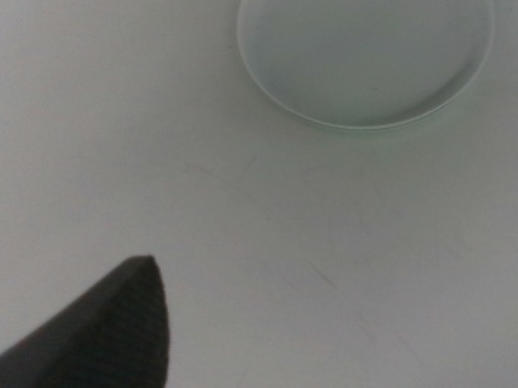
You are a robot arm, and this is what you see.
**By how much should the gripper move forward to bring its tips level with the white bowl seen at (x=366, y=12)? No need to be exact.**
around 0.41m

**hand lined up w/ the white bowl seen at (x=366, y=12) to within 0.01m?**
no

